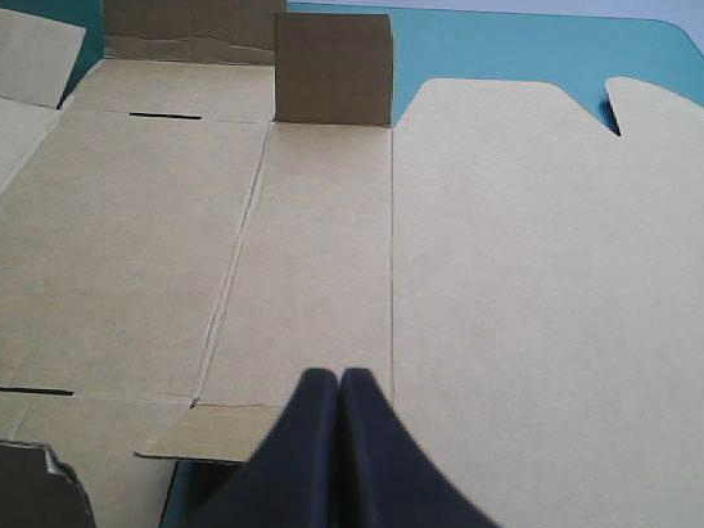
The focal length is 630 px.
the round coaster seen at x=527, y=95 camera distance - Not in the image
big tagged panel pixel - Not visible
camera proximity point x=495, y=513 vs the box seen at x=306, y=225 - Point x=495, y=513
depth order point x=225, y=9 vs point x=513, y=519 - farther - Point x=225, y=9
